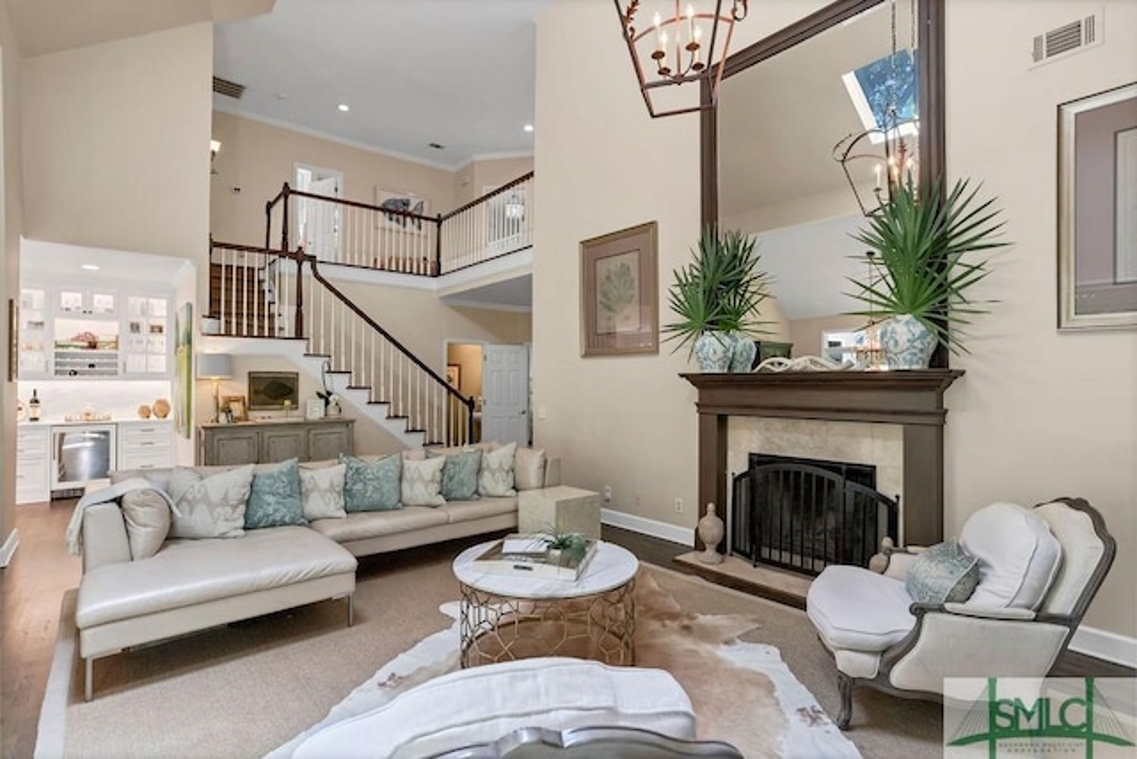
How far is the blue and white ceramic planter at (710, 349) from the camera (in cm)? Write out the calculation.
Edges: (712, 331), (712, 373)
True size: about 31.4 cm
Size in pixels = 373 - 331 = 42 px
Focal length: about 570 px
Distance from the camera = focal length * true size / size in pixels = 570 * 31.4 / 42 = 426.1 cm
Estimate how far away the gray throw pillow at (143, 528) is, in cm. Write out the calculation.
Edges: (145, 489), (145, 558)
True size: about 36.4 cm
Size in pixels = 558 - 489 = 69 px
Distance from the camera = focal length * true size / size in pixels = 570 * 36.4 / 69 = 300.7 cm
